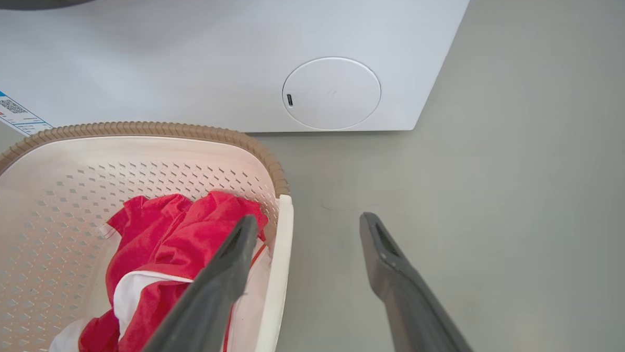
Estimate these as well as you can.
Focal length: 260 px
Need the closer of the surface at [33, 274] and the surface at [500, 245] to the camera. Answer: The surface at [33, 274].
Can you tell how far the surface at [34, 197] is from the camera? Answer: 9.8 in.
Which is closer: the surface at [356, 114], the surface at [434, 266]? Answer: The surface at [434, 266].
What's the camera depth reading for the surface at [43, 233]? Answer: 10.0 in.
